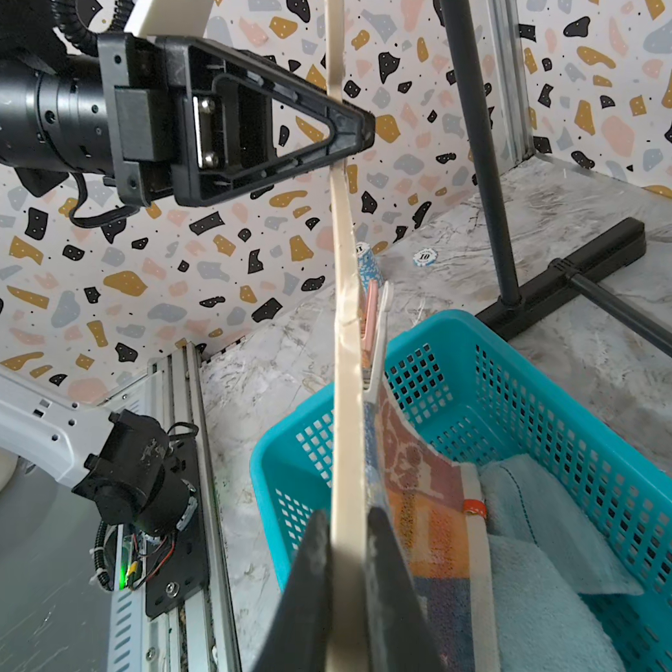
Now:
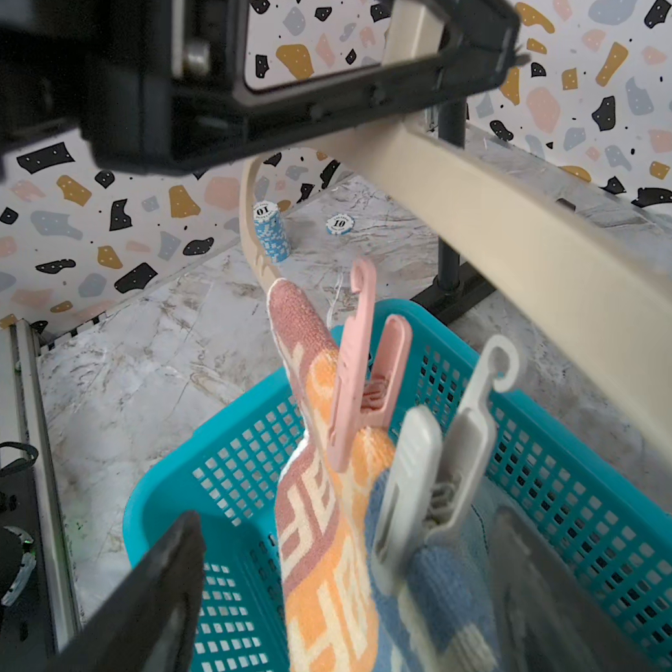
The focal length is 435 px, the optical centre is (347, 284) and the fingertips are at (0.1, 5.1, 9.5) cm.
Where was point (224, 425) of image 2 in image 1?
[317, 402]
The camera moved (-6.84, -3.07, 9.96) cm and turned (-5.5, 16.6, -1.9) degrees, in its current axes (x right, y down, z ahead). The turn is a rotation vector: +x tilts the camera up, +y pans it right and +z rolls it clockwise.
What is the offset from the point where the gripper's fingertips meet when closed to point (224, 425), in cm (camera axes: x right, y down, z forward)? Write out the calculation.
Match in image 1: (317, 402)
Lens distortion: small
Corrected for the turn = (317, 402) rotated by (5.5, -16.6, 1.9) degrees = (183, 361)
Parallax in y = 361 - 425 = -64 px
Pixels from centre = 361 - 284 = 77 px
Depth = (focal length · move down - pixels from centre · move ahead) / parallax = (435 · (-3.07) - 77 · 9.96) / (-64) = (-1335.45 - 766.92) / (-64) = -2102.37 / (-64) = 32.8 cm
Right of the camera ≈ -9.3 cm
Down from the camera ≈ 9.9 cm
From the fingertips = (right, down, depth) - fingertips = (-9.3, 9.9, 32.8) - (0.1, 5.1, 9.5) = (-9.4, 4.8, 23.3) cm
Between the fingers? no
